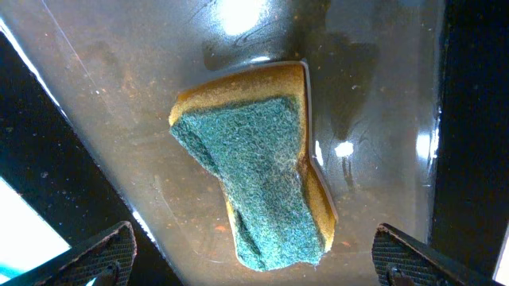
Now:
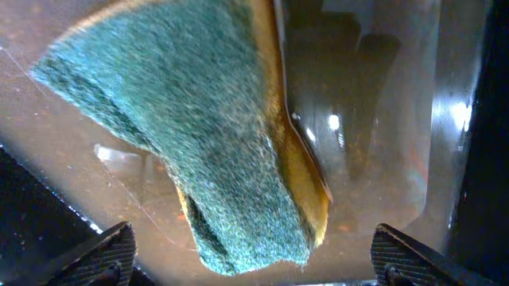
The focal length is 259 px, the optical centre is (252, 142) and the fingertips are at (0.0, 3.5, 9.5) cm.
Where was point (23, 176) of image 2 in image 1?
[108, 189]
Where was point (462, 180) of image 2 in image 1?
[432, 208]
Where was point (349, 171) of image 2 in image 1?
[350, 198]
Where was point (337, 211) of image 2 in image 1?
[341, 228]
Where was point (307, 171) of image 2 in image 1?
[320, 196]
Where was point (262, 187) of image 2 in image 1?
[291, 206]
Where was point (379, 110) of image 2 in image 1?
[373, 156]
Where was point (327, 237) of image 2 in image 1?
[333, 248]
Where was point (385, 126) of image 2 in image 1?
[378, 167]
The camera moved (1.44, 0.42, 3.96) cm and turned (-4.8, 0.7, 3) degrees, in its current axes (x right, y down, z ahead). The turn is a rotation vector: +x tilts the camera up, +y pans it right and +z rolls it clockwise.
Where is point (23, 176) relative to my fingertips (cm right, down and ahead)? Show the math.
Match in image 1: (108, 189)
Lens distortion: small
Corrected for the turn = (108, 189) rotated by (4.8, -0.7, -3) degrees = (108, 175)
Disparity in x = 108 - 23 = 85 px
Pixels from centre = 108 - 252 = -144 px
Depth = (focal length * move right - pixels from centre * move ahead) / disparity = (259 * 1.44 - (-144) * 3.96) / 85 = (372.96 - (-570.24)) / 85 = 943.2 / 85 = 11.1 cm
Right of the camera = (x - centre x) * depth / focal length = (23 - 252) * 11.1 / 259 = -9.8 cm
Down from the camera = (y - centre y) * depth / focal length = (176 - 142) * 11.1 / 259 = 1.5 cm
Offset = (right, down, depth) - fingertips = (-9.8, 1.5, 11.1) - (0.0, 3.5, 9.5) = (-9.8, -2.0, 1.6) cm
Is that point where the fingertips would close? no
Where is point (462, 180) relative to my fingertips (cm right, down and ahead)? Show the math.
Match in image 1: (432, 208)
Lens distortion: small
Corrected for the turn = (432, 208) rotated by (4.8, -0.7, -3) degrees = (427, 176)
Disparity in x = 427 - 462 = -35 px
Pixels from centre = 427 - 252 = 175 px
Depth = (focal length * move right - pixels from centre * move ahead) / disparity = (259 * 1.44 - 175 * 3.96) / (-35) = (372.96 - 693) / (-35) = -320.04 / (-35) = 9.1 cm
Right of the camera = (x - centre x) * depth / focal length = (462 - 252) * 9.1 / 259 = 7.4 cm
Down from the camera = (y - centre y) * depth / focal length = (180 - 142) * 9.1 / 259 = 1.3 cm
Offset = (right, down, depth) - fingertips = (7.4, 1.3, 9.1) - (0.0, 3.5, 9.5) = (7.4, -2.2, -0.4) cm
Is that point where the fingertips would close? no
